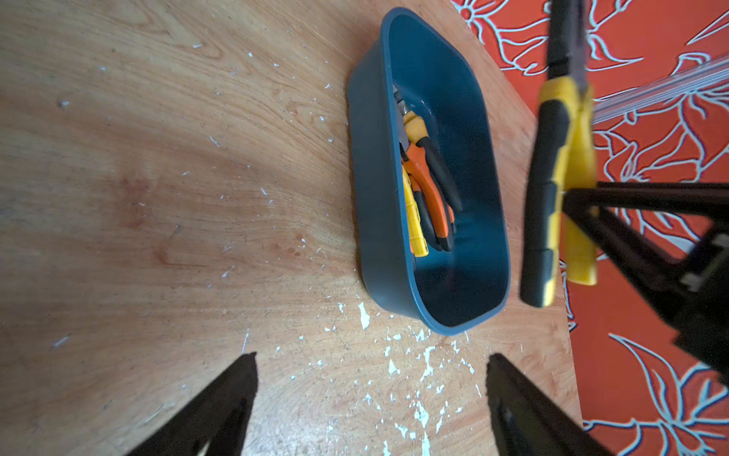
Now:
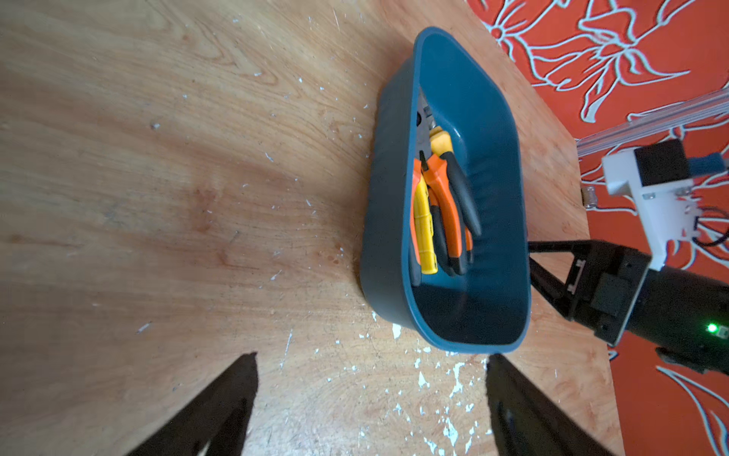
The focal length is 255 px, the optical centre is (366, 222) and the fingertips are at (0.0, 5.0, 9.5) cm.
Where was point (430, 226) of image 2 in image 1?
[416, 213]
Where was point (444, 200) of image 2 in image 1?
[425, 185]
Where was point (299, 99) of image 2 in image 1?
[249, 76]
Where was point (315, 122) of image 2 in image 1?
[269, 103]
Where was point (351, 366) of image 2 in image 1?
[317, 361]
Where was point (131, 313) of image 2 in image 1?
[43, 327]
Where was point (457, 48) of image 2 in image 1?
[428, 30]
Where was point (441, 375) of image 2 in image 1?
[411, 360]
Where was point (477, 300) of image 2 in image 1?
[463, 276]
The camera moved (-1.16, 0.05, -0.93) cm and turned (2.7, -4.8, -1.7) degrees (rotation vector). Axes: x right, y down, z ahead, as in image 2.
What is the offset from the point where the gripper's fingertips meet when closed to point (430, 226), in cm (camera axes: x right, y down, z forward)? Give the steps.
Same point in image 1: (416, 213)
Lens distortion: small
With the camera's turn undone = (416, 213) rotated by (-2.7, 4.8, 1.7) degrees = (439, 227)
Disparity in x = 439 - 430 = 9 px, too small to triangulate
Estimated depth: about 23.9 cm
Right of the camera = (x - centre x) * depth / focal length = (430 - 366) * 23.9 / 255 = 6.0 cm
Down from the camera = (y - centre y) * depth / focal length = (226 - 222) * 23.9 / 255 = 0.4 cm
Offset = (right, down, depth) - fingertips = (6.0, 0.4, 23.9) - (0.0, 5.0, 9.5) = (6.0, -4.6, 14.4) cm
Would the fingertips close on that exact spot? no
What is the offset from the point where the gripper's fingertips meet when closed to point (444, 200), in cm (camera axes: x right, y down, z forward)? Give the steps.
Same point in image 1: (425, 185)
Lens distortion: small
With the camera's turn undone = (425, 185) rotated by (-2.7, 4.8, 1.7) degrees = (449, 199)
Disparity in x = 449 - 444 = 5 px, too small to triangulate
Estimated depth: about 23.8 cm
Right of the camera: about 7.2 cm
Down from the camera: about -1.9 cm
Offset = (right, down, depth) - fingertips = (7.2, -1.9, 23.8) - (0.0, 5.0, 9.5) = (7.2, -6.9, 14.3) cm
Would the fingertips close on that exact spot? no
